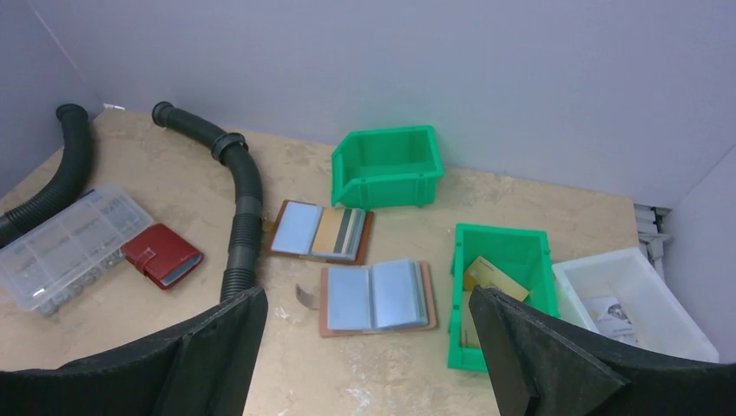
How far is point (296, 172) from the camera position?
2.310 ft

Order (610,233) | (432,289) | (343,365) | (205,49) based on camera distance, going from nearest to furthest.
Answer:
(343,365)
(432,289)
(610,233)
(205,49)

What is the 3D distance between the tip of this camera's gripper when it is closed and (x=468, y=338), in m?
0.39

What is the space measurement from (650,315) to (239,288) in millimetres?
536

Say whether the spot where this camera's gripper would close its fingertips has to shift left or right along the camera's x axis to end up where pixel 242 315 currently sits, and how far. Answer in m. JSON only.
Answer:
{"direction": "left", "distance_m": 0.040}

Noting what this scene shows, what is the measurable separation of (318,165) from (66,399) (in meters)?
0.68

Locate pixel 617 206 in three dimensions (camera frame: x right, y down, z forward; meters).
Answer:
(0.406, -0.009, 0.624)

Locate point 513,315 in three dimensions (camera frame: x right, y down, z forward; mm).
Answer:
(39, 30, 107)

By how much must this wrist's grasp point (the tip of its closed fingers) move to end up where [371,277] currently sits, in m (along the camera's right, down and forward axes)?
(-0.002, 0.060, 0.404)

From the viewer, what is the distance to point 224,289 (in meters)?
0.52

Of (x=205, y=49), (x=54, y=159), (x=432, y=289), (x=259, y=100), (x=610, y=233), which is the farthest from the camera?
(x=54, y=159)

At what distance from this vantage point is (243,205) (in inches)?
23.89

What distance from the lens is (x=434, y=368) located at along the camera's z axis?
48.0cm

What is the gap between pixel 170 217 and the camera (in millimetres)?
655

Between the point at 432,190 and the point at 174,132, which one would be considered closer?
the point at 432,190

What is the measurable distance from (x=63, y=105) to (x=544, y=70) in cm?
94.8

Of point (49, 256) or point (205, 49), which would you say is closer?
point (49, 256)

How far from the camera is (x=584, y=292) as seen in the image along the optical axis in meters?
0.52

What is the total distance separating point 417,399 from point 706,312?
1.302 feet

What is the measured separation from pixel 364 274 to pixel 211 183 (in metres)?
0.35

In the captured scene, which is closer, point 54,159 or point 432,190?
point 432,190

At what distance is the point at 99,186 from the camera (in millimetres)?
708

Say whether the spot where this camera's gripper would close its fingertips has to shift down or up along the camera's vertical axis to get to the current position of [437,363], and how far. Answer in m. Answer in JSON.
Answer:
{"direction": "down", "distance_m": 0.159}

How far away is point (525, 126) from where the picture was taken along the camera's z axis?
1.935 feet

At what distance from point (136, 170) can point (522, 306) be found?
31.89 inches

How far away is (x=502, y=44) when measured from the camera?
50.3 cm

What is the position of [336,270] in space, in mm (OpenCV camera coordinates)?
(-56, 86, 551)
